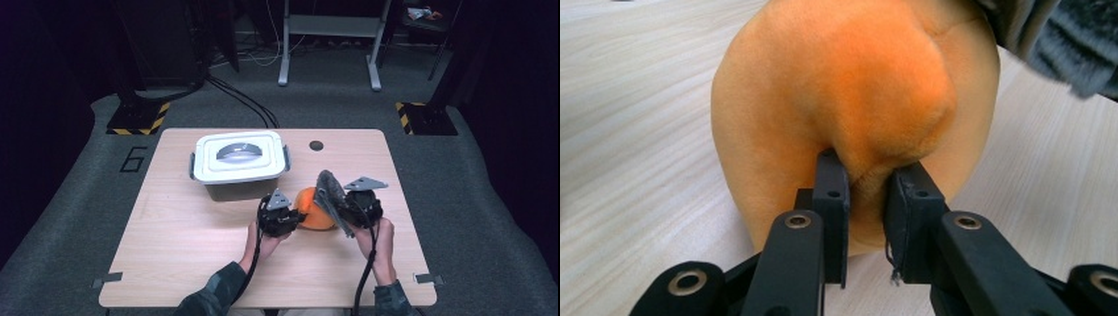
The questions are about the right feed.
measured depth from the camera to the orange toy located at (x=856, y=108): 3.4in
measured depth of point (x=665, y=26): 10.3in
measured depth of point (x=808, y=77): 3.5in
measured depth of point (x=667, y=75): 8.8in
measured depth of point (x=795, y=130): 3.8in
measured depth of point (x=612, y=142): 7.0in
